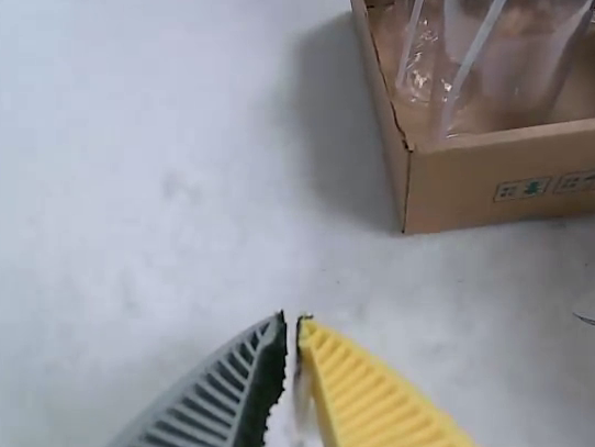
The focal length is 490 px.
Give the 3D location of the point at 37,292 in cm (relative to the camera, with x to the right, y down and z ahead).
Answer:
(-10.7, 2.9, 21.0)

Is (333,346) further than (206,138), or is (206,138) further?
(206,138)

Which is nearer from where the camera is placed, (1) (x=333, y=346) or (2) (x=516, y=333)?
(1) (x=333, y=346)

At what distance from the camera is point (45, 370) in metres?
0.19

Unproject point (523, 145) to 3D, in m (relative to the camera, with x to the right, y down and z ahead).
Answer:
(0.070, -0.024, 0.151)

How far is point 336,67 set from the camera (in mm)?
251

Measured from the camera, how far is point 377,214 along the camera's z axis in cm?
20.3

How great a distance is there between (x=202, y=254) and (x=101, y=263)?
1.72 inches

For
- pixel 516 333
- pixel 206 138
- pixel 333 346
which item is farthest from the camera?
pixel 206 138

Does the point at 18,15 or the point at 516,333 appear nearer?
the point at 516,333

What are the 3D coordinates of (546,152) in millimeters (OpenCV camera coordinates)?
(78, -23, 154)

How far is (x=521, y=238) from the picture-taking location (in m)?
0.19

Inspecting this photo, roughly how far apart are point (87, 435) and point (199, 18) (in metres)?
0.22

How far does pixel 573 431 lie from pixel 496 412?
0.076 ft

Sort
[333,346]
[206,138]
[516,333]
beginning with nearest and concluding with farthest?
[333,346] < [516,333] < [206,138]

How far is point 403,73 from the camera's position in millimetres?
237

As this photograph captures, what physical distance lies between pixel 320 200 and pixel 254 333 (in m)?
0.10

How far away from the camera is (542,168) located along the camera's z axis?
16.2 cm

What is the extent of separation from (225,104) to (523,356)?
6.88 inches

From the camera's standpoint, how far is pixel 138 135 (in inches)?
9.76

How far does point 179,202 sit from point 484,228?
130 mm

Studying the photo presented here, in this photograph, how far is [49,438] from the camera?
0.18m

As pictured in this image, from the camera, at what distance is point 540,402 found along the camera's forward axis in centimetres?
15.7
